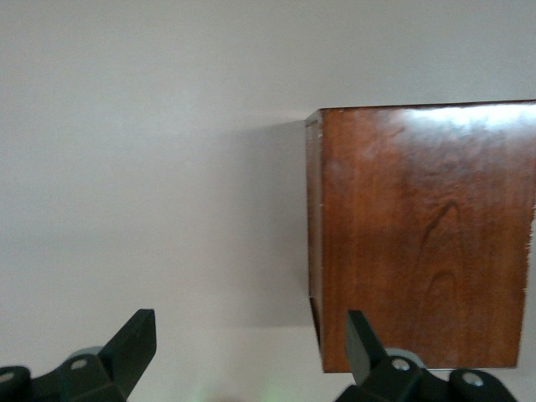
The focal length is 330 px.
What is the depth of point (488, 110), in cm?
36.6
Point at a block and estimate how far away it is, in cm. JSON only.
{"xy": [421, 190], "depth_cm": 38.6}
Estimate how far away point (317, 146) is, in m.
0.402
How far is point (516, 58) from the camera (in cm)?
55.1
